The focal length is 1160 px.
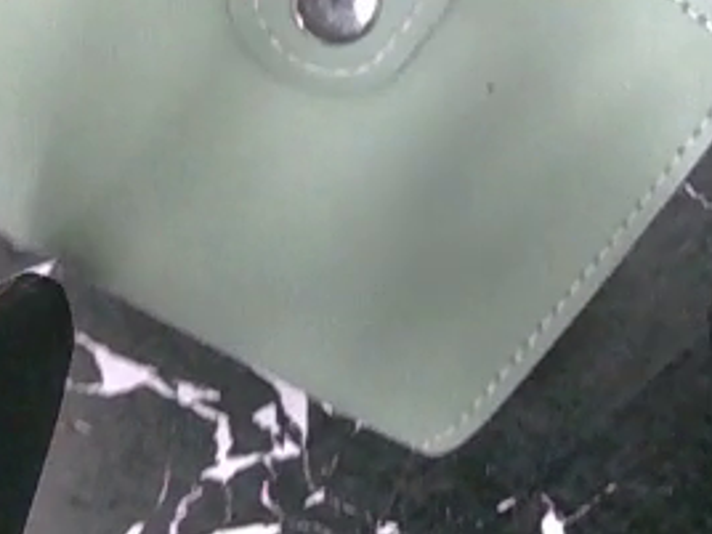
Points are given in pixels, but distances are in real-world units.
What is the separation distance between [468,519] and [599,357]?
1.43 inches

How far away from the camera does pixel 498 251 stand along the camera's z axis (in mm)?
151

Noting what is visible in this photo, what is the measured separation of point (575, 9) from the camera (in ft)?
0.45

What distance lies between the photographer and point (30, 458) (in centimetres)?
14.1

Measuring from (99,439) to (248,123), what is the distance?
6.5cm

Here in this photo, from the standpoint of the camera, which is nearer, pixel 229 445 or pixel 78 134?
pixel 78 134

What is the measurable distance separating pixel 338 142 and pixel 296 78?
0.035 feet

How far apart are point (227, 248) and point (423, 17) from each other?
0.04m

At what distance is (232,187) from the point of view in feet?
0.47

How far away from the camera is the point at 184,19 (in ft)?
0.43

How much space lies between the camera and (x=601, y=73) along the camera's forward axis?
14.1cm

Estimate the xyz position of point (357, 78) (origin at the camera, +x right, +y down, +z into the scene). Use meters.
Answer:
(0.000, -0.022, 0.135)

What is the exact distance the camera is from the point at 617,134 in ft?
0.47

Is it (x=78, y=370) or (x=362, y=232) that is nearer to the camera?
(x=362, y=232)

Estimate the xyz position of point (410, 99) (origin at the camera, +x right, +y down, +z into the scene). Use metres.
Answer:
(0.007, -0.021, 0.139)

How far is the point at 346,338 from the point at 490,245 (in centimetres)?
2.3

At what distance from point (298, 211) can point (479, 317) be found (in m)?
0.03

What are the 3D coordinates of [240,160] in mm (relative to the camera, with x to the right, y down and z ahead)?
(-14, -13, 141)

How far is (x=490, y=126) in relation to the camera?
14.2 centimetres

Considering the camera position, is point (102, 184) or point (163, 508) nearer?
point (102, 184)

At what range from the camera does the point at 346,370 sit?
6.21 inches
